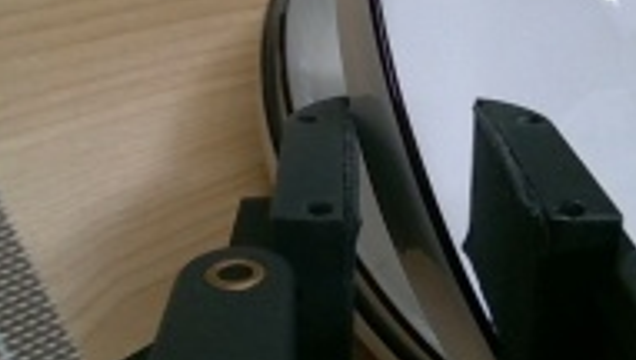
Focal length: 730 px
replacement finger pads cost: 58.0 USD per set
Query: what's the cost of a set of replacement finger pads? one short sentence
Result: A set costs 58.0 USD.
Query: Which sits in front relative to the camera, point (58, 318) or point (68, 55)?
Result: Point (58, 318) is nearer the lens.
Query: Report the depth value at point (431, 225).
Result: 0.087 meters, roughly.
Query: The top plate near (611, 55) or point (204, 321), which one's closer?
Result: Point (204, 321).
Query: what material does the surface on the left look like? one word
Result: wood
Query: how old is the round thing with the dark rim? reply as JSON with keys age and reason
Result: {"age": null, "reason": "can't tell an object's age from the photo"}
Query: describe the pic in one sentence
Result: Two black gripper fingers are positioned on either side of the rim of a round, plate-like object with a white inside, on a light wood-grain surface with a bit of grey patterned mesh in the corner.
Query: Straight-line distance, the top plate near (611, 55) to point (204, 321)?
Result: Just about 0.159 meters.
